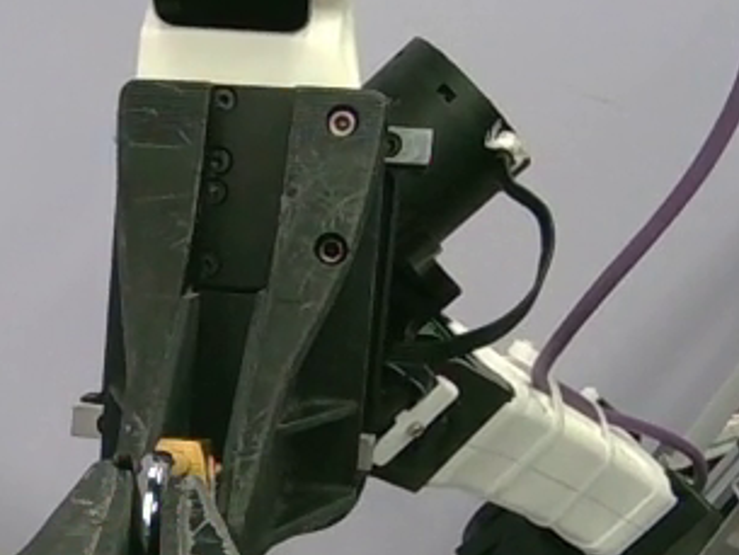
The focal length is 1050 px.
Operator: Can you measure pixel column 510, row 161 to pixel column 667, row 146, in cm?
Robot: The distance is about 50.5cm.
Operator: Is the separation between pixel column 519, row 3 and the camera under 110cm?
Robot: yep
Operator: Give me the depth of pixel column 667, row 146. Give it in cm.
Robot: Approximately 81.6cm.
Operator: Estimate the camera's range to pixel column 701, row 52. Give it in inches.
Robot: Around 31.2in.
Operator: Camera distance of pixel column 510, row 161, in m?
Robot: The camera is 0.344m from pixel column 510, row 161.
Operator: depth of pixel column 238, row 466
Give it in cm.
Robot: 20.3cm, roughly.
